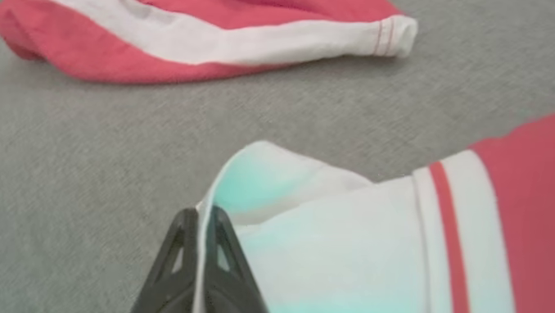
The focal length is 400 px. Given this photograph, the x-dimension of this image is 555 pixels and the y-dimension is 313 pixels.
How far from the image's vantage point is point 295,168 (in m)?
0.139

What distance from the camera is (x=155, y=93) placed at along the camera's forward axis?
235 mm

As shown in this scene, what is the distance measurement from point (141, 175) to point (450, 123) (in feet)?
0.457

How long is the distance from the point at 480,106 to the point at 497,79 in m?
0.019

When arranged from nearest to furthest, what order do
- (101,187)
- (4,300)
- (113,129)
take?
(4,300) < (101,187) < (113,129)

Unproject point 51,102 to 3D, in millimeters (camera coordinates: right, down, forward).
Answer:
(-152, -38, 253)

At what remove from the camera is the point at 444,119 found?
0.186 metres

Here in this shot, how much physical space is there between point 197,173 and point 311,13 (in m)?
0.114

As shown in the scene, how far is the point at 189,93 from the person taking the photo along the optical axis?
0.748 feet

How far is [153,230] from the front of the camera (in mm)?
170

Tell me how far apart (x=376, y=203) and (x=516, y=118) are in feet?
0.279

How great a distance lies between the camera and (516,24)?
8.96 inches

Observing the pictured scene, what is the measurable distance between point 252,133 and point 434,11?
0.411 ft

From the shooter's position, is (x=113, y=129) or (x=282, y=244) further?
(x=113, y=129)

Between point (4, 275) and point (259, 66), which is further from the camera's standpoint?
point (259, 66)

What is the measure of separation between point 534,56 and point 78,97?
0.808 ft

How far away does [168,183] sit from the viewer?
0.186 metres

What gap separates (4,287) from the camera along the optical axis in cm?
16.4

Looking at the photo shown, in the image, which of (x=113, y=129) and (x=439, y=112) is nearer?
(x=439, y=112)

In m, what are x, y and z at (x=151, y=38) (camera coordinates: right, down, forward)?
(-0.079, -0.075, 0.249)

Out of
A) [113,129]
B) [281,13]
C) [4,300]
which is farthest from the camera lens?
[281,13]

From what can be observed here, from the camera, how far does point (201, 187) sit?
18.1 cm

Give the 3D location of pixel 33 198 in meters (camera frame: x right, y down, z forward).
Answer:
(-0.131, 0.022, 0.197)
